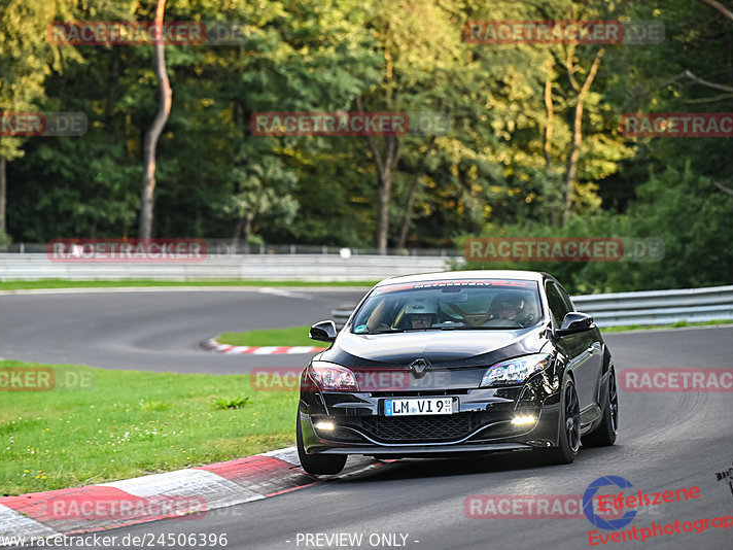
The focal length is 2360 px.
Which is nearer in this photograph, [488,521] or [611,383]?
[488,521]

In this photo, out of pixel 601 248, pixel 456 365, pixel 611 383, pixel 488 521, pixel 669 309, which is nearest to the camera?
pixel 488 521

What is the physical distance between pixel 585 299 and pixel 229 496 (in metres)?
33.7

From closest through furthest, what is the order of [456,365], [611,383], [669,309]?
[456,365]
[611,383]
[669,309]

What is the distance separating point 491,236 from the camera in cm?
7227

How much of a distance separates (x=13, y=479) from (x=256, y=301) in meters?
59.0

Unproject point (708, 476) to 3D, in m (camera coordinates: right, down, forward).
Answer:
(2.38, 1.40, 16.42)

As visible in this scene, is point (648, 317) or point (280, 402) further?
point (648, 317)

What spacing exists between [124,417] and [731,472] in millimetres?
11612

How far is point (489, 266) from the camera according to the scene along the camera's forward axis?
71.5 m

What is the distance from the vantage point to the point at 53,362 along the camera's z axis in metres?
46.5

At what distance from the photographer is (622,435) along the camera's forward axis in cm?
2197

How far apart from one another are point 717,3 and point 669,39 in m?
10.0

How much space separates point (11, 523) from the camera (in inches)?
577

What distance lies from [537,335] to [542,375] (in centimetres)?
99

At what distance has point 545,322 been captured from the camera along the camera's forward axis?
19150mm

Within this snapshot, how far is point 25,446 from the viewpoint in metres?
22.2

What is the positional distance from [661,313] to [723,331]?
5153 mm

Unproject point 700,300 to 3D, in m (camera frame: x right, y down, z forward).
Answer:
(6.91, 0.52, 48.86)

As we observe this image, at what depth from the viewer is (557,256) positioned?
67785mm

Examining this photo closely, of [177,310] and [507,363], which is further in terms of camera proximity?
[177,310]

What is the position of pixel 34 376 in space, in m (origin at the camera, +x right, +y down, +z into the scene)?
(-5.73, 1.75, 40.68)

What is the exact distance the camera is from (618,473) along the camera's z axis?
675 inches
